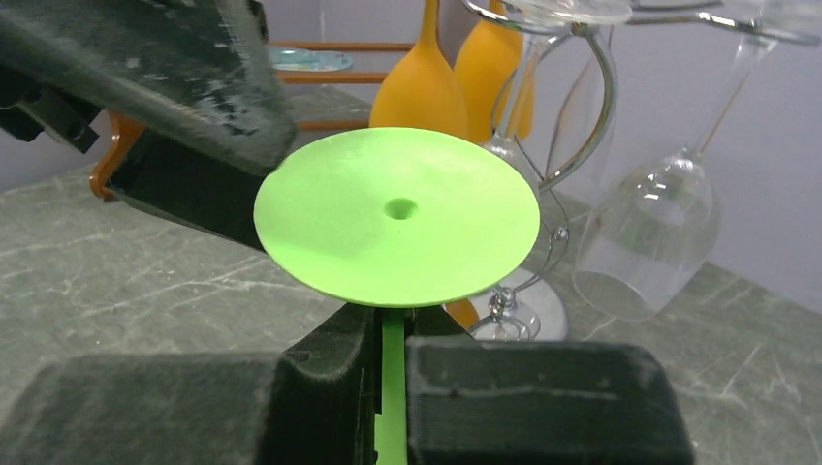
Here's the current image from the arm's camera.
[request] how wide would u say the disc located at (361, 198) is
(in cm) Reply in plain English.
[reply] Maybe 7.3 cm.
[request] How do the stem located at (754, 46) and the disc located at (361, 198) compare, which is closer to the camera? Reply in plain English.
[reply] Pretty sure it's the disc.
